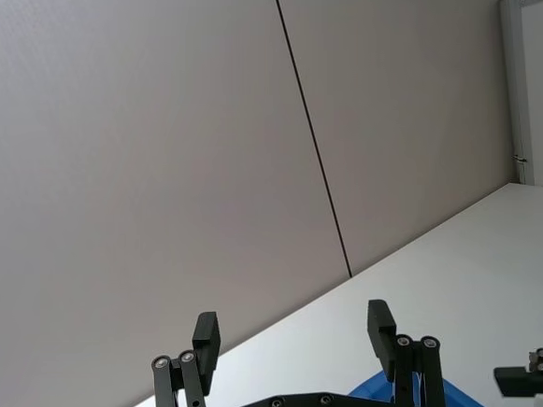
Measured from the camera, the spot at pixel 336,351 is 467 mm away.
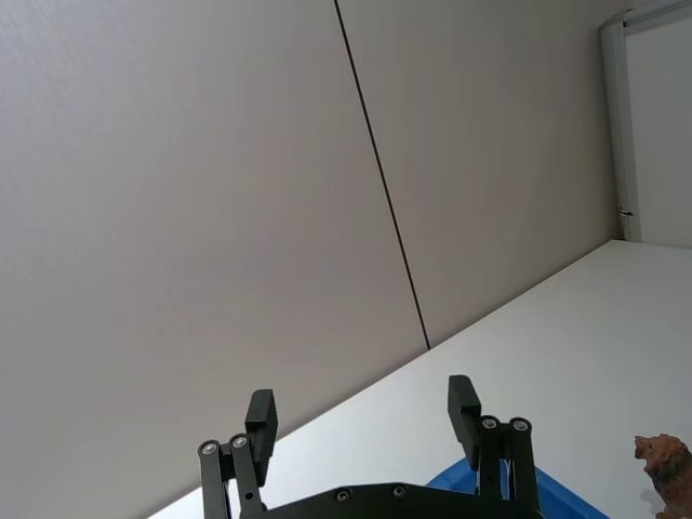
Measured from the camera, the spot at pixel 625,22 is 618 mm away.
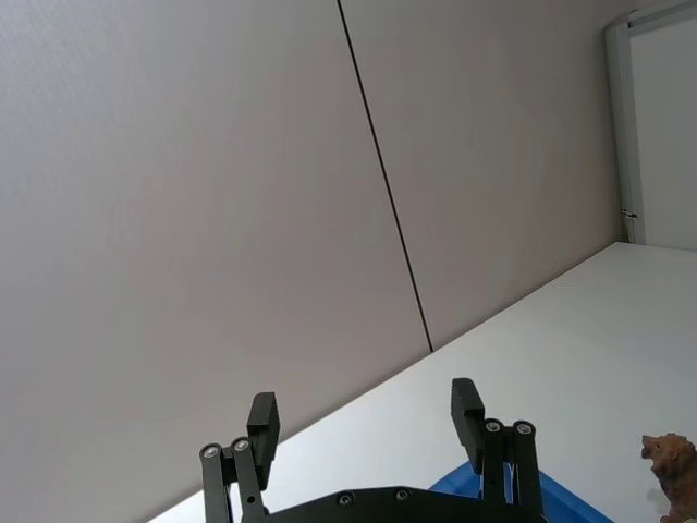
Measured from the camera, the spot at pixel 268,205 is 470 mm away.
